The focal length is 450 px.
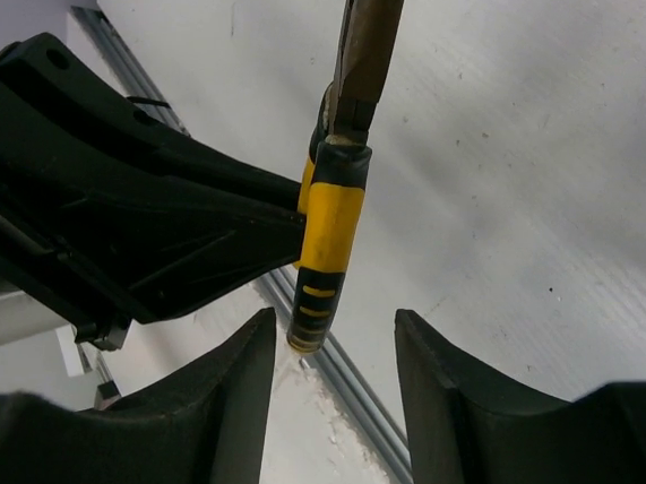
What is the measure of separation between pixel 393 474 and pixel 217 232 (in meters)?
0.246

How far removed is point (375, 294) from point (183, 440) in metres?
0.241

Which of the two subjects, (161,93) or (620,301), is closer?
(620,301)

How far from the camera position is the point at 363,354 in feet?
1.039

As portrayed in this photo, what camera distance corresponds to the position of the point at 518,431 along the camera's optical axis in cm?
4.7

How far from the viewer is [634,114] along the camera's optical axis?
17.3cm

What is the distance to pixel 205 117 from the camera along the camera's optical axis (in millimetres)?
406

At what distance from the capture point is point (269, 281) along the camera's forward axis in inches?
15.09

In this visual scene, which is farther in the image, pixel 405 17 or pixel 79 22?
pixel 79 22

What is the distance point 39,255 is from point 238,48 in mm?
250

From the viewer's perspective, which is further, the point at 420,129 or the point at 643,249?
the point at 420,129

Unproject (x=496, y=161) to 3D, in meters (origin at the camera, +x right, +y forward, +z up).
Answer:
(0.086, 0.218, 0.040)

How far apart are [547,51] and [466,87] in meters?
0.040

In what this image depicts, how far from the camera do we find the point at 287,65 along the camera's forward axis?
0.313m

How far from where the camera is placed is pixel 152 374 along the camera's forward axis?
2.123 ft

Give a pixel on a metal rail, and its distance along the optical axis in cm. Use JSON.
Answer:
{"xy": [356, 396], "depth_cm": 33.1}

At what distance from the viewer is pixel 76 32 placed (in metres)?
0.563

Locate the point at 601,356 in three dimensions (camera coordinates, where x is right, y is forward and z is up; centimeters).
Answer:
(12.9, 19.9, -5.3)
